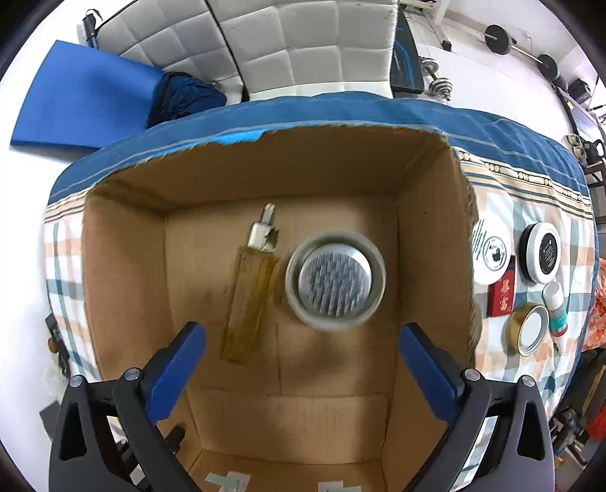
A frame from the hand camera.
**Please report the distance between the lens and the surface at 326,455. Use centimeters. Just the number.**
22.2

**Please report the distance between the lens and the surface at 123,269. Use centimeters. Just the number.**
17.3

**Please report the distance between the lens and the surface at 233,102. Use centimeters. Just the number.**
57.2

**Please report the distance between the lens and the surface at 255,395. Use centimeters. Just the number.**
23.1

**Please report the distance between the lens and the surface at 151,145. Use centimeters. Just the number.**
24.9

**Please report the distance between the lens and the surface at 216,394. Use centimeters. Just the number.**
23.6

